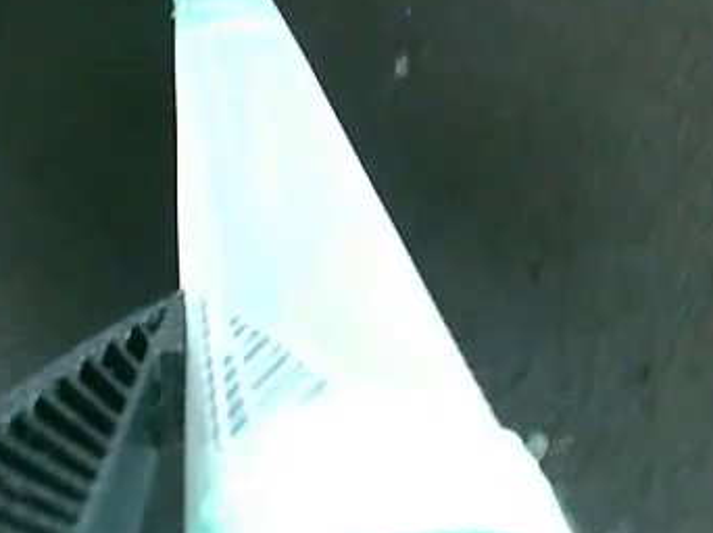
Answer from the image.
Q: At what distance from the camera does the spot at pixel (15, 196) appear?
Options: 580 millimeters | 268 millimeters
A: 268 millimeters
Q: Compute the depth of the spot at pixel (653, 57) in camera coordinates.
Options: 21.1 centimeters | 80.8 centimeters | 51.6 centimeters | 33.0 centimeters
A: 33.0 centimeters
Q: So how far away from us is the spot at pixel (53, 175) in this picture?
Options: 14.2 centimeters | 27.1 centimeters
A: 27.1 centimeters
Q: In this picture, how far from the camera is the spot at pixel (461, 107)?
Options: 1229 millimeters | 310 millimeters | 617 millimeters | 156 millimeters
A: 310 millimeters
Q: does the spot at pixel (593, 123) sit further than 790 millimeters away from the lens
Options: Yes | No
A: No
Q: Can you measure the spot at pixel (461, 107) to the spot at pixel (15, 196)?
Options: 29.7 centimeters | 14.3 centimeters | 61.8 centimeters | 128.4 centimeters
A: 14.3 centimeters
